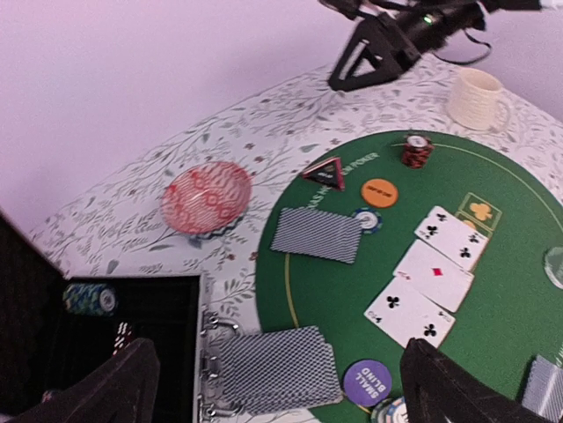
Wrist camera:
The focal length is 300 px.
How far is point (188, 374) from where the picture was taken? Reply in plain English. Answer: The depth is 24 cm.
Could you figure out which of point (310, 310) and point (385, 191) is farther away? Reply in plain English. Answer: Point (385, 191) is further.
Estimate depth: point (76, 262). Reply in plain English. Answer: Point (76, 262) sits about 38 cm away.
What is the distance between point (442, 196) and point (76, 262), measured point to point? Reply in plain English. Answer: Around 55 cm, point to point.
